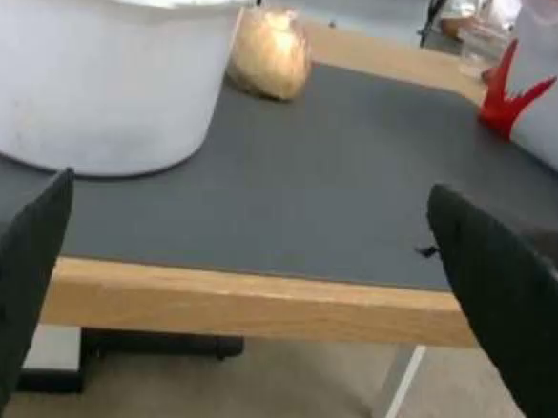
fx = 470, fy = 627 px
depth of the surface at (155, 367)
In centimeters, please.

122.4

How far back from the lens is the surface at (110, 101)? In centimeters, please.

23.9

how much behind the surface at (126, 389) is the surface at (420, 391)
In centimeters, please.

33.9

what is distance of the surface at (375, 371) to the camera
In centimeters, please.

147.9

